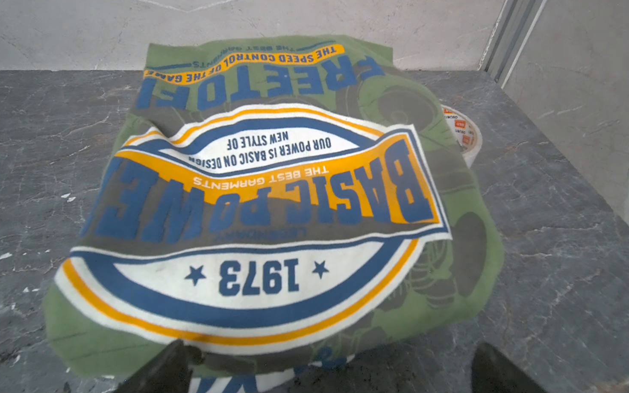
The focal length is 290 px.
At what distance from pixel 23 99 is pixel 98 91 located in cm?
7.3

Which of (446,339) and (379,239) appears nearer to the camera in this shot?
(379,239)

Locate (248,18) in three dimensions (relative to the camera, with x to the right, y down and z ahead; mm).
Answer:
(-82, -211, 363)

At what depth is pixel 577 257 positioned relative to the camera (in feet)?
0.682

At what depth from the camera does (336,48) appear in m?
0.197

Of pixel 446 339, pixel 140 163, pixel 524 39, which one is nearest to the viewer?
pixel 140 163

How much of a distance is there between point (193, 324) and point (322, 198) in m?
0.072

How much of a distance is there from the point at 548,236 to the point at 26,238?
0.394m

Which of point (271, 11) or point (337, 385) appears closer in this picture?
point (337, 385)

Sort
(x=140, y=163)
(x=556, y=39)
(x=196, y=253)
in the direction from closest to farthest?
(x=196, y=253)
(x=140, y=163)
(x=556, y=39)

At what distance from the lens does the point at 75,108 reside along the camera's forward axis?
321 mm

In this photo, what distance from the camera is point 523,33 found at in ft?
1.157

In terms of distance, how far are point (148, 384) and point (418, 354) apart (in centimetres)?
14.4

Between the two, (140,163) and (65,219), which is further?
(65,219)

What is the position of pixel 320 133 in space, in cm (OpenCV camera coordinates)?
(0.4, -3.4, 16.4)

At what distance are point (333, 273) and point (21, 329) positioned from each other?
0.192 meters

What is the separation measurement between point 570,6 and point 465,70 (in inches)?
5.29

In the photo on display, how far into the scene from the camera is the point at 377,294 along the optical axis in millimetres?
120

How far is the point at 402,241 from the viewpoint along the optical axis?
12.7 centimetres

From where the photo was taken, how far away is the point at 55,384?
6.45 inches

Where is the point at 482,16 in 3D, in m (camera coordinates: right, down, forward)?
(0.228, -0.229, 0.368)

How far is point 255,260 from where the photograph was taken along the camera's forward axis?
4.83 inches

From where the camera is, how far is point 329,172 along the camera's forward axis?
0.496ft
